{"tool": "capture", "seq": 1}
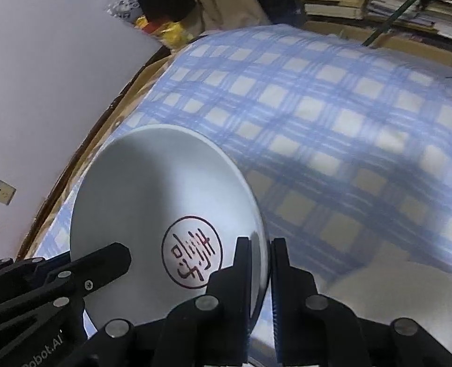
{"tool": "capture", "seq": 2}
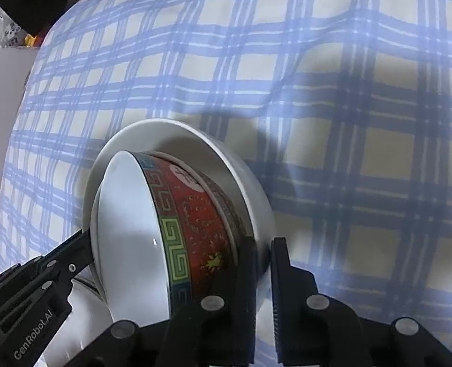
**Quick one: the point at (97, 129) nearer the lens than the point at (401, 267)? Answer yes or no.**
No

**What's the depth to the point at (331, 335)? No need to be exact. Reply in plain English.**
Seen from the camera, the point at (331, 335) lies at a depth of 61 millimetres.

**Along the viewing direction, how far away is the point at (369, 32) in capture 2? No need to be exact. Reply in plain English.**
Looking through the camera, the point at (369, 32) in capture 2 is about 150 millimetres away.

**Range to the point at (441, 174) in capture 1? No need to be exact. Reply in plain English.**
The point at (441, 174) in capture 1 is at a depth of 220 millimetres.

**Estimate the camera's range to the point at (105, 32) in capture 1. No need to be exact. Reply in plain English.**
By my estimate, the point at (105, 32) in capture 1 is 988 millimetres from the camera.

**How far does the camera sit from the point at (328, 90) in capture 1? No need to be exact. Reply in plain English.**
The distance from the camera to the point at (328, 90) in capture 1 is 307 millimetres.

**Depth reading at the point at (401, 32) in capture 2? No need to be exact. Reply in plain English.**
The estimated depth of the point at (401, 32) in capture 2 from the camera is 142 millimetres.

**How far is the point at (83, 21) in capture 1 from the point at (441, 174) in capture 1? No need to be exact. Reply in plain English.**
The point at (83, 21) in capture 1 and the point at (441, 174) in capture 1 are 1200 millimetres apart.

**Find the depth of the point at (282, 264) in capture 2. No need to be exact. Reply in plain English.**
Relative to the camera, the point at (282, 264) in capture 2 sits at a depth of 101 millimetres.

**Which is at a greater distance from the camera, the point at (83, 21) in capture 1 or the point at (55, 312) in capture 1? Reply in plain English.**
Out of the point at (83, 21) in capture 1 and the point at (55, 312) in capture 1, the one further from the camera is the point at (83, 21) in capture 1.

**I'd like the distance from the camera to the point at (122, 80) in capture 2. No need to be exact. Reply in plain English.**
Measured from the camera, the point at (122, 80) in capture 2 is 253 millimetres away.

